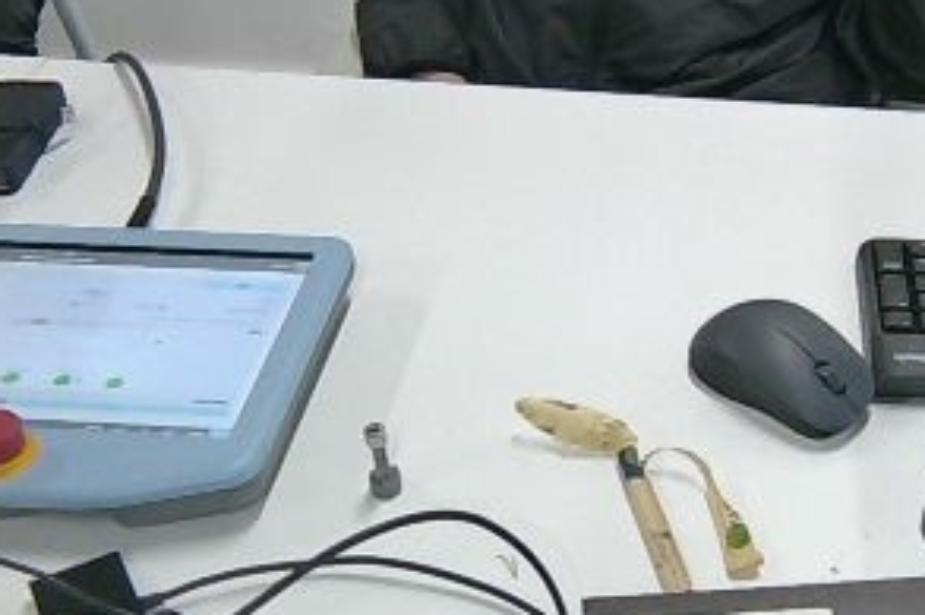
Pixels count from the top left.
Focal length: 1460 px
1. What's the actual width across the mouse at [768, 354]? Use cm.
I'd say 6.2 cm.
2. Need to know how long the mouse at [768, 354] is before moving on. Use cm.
About 9.7 cm, I think.
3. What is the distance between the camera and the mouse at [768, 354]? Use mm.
Close to 769 mm.
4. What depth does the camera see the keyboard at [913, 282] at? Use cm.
It's 83.9 cm away.
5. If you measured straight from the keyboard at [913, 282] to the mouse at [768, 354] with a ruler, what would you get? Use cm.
Straight line: 12.1 cm.
